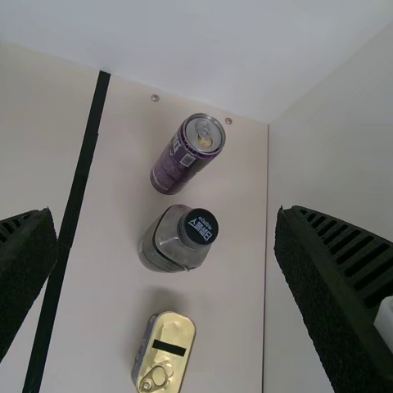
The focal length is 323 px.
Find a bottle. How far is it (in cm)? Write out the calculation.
Position in the image: (172, 242)
Edge pixels: (151, 225), (207, 254)
Apparent size = sqrt((207 - 151)^2 + (254 - 225)^2) = 63 px
True size: about 7.2 cm
Distance = focal length * true size / apparent size = 323 * 7.2 / 63 = 36.9 cm
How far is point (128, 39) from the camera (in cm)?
46.5
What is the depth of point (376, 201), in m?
0.353
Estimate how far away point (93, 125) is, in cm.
49.3
